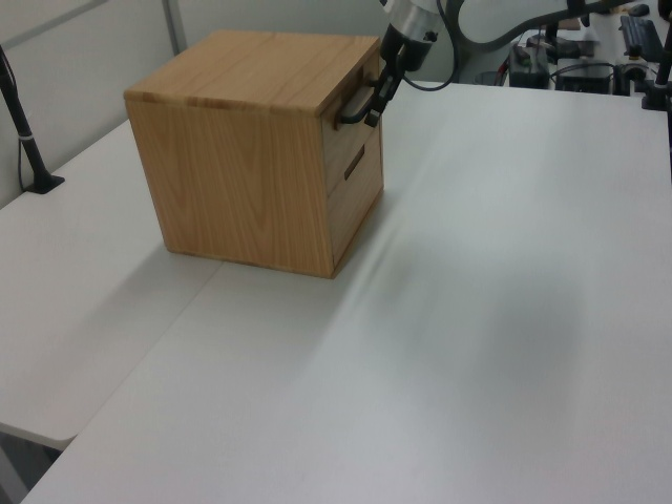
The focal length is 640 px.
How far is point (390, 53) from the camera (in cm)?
100.3
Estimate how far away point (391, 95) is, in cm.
106.5
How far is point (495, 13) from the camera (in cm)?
82.5
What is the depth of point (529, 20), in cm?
82.8
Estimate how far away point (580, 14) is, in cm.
81.4
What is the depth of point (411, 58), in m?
0.999
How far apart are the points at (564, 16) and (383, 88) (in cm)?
30.0
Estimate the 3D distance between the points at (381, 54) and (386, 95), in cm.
6.5
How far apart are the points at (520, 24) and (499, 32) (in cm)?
2.8
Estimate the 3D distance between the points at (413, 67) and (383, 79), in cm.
4.9
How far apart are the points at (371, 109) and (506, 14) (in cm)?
32.1
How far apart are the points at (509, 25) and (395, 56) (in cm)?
21.4
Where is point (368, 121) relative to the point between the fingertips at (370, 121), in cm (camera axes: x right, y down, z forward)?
-0.4, 0.1, -0.6
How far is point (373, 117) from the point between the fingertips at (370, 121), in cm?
2.3
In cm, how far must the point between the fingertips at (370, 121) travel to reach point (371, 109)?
3.3
